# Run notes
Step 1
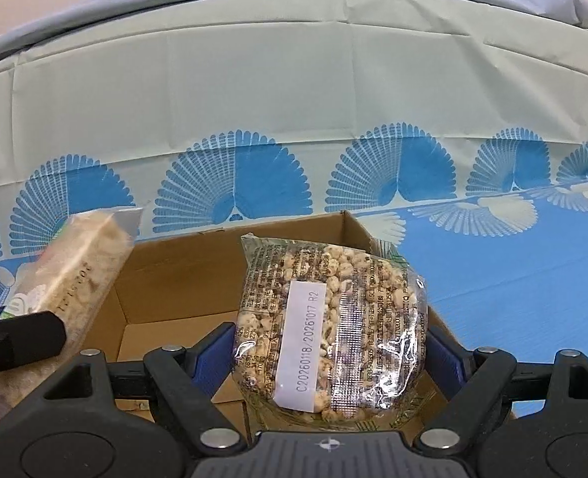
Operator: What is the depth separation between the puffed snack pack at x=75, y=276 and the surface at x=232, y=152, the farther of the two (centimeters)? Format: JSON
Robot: {"estimate_cm": 46.0}
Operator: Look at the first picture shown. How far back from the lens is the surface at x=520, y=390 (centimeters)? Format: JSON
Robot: {"estimate_cm": 7.7}
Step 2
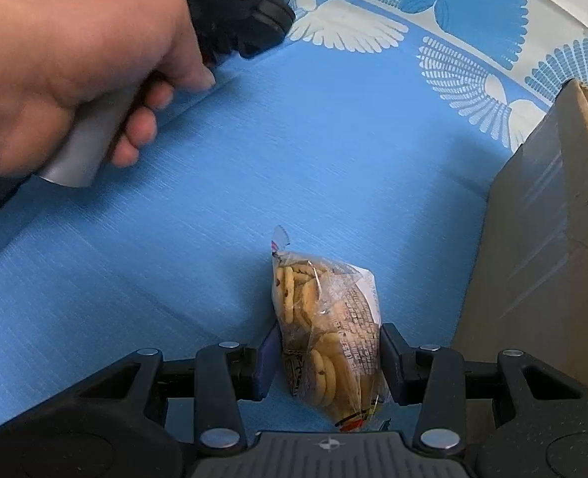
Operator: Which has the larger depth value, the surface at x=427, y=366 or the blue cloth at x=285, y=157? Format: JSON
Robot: {"estimate": "blue cloth at x=285, y=157"}
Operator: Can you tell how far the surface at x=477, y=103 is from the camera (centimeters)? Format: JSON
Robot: {"estimate_cm": 40.0}
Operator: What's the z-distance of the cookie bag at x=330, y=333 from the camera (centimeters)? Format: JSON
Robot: {"estimate_cm": 11.6}
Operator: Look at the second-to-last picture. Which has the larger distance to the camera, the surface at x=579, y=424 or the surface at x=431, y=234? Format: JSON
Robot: {"estimate": "surface at x=431, y=234"}
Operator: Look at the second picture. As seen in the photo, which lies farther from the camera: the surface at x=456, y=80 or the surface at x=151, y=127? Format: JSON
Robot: {"estimate": "surface at x=456, y=80"}
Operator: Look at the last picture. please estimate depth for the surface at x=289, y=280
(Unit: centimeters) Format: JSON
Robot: {"estimate_cm": 12.9}
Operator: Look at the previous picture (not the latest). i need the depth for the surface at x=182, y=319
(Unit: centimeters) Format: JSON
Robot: {"estimate_cm": 40.8}
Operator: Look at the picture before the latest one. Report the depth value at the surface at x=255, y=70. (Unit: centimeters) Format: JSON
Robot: {"estimate_cm": 57.6}
